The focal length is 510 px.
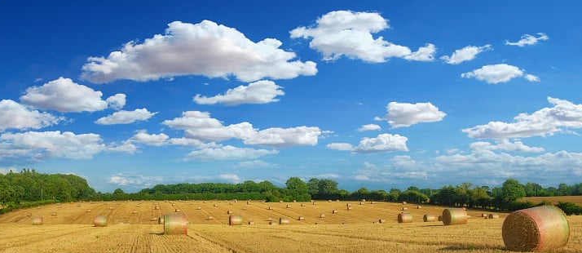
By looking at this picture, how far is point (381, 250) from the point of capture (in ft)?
64.7

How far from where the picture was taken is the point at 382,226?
135 feet

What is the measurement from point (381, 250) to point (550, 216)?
20.7 ft

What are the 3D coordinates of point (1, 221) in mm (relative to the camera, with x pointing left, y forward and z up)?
(44195, 77323, -14505)

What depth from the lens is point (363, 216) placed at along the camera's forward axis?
71.9 metres

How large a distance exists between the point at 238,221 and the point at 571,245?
39573mm

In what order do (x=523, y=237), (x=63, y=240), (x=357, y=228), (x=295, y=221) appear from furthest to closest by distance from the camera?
(x=295, y=221) > (x=357, y=228) > (x=63, y=240) > (x=523, y=237)

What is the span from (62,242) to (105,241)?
7.42 feet

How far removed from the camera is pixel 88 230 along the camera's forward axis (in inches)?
1650

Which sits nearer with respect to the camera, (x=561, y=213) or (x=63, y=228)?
(x=561, y=213)

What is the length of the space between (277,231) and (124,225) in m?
22.1

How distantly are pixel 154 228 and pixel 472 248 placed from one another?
94.0ft

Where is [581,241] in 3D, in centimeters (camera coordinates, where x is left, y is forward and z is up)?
(-1138, 1978, -452)

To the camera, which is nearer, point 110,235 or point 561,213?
point 561,213

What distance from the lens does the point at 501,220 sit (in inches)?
1705

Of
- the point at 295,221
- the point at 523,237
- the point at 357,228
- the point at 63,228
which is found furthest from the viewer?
the point at 295,221

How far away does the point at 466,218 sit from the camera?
40.1 meters

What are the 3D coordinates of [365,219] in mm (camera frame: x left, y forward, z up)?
(-9978, 67629, -12391)

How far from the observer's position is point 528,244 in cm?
1824

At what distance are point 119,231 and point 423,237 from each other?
24.1 meters

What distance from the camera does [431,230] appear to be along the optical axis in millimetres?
32117

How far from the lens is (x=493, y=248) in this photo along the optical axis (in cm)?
1946

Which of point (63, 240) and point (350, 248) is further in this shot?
point (63, 240)
